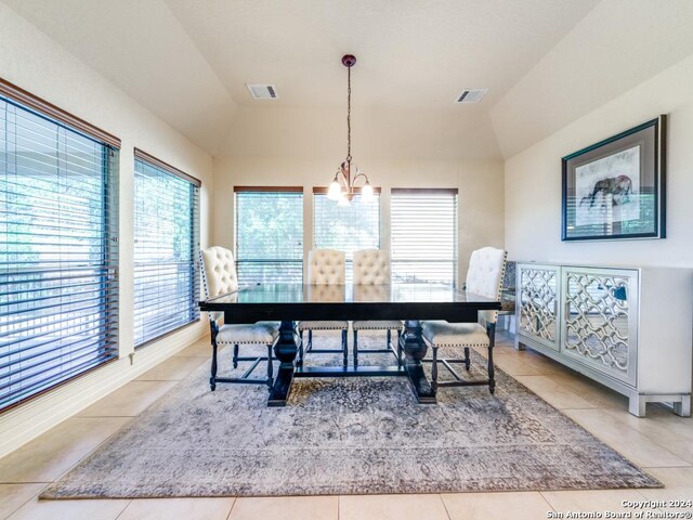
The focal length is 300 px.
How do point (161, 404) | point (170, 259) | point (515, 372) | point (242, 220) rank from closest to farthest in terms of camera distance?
point (161, 404) → point (515, 372) → point (170, 259) → point (242, 220)

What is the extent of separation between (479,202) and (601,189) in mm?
1643

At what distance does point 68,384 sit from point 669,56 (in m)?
4.82

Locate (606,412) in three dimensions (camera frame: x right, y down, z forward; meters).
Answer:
(1.80, 1.05, 2.07)

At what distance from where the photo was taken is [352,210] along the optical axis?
4.33 m

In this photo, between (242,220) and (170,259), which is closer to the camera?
(170,259)

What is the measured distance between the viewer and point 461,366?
2.89 m

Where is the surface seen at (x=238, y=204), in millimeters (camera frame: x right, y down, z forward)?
(-1545, -800, 4281)

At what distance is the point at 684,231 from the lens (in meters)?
2.13

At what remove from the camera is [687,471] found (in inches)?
59.1

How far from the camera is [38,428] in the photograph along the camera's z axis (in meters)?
1.83

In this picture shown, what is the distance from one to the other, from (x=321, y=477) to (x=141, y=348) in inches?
86.7

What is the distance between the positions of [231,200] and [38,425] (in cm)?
304

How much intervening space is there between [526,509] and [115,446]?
2141 millimetres

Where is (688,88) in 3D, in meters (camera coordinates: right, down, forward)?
(2.40, -1.21, 2.10)

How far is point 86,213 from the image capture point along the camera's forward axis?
2.25 metres

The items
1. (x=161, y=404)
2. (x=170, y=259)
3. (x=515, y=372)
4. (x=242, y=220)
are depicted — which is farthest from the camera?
(x=242, y=220)

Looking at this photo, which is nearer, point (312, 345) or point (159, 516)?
point (159, 516)

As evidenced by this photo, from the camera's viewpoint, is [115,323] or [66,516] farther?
[115,323]

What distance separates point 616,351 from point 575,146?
2.16 m

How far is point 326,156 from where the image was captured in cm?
420

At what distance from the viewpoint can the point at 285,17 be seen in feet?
7.59

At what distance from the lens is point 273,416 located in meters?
2.03
